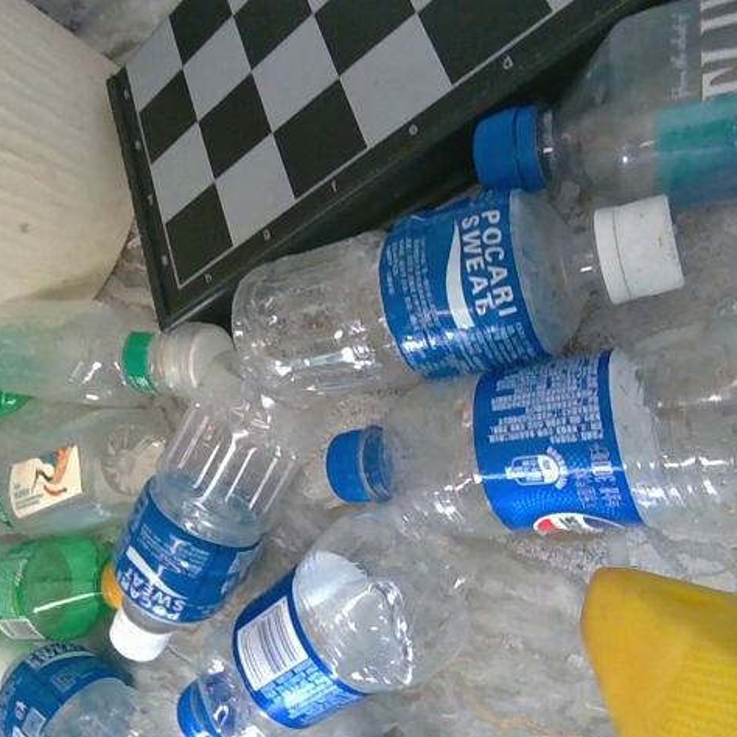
How far away does the blue label located at x=303, y=694 sit from the point where this was shot? 0.226 m
How much do the fingers need to go left or right to get in line with the blue label located at x=303, y=694? Right: 0.009 m
